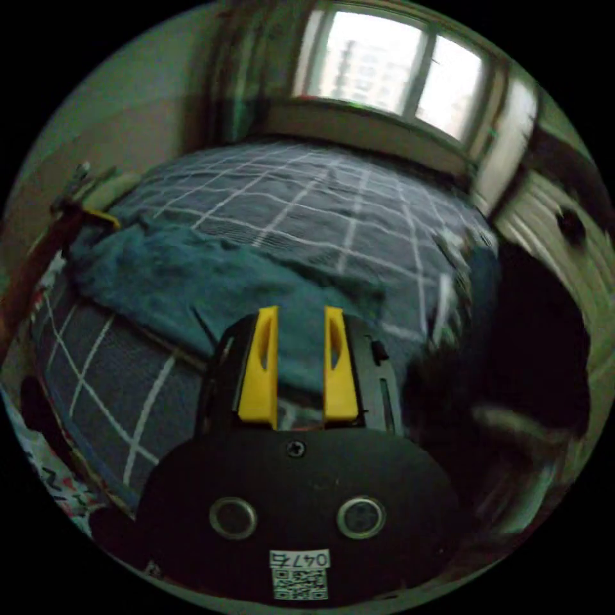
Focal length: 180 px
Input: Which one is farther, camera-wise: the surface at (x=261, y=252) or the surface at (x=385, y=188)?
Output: the surface at (x=385, y=188)
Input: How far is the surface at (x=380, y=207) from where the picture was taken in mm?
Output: 542 mm
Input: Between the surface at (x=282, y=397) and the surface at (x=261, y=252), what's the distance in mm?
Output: 274 mm
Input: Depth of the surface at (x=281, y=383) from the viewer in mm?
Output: 229 mm
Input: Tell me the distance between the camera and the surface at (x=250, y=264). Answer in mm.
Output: 314 mm
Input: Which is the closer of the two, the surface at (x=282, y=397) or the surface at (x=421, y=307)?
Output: the surface at (x=282, y=397)
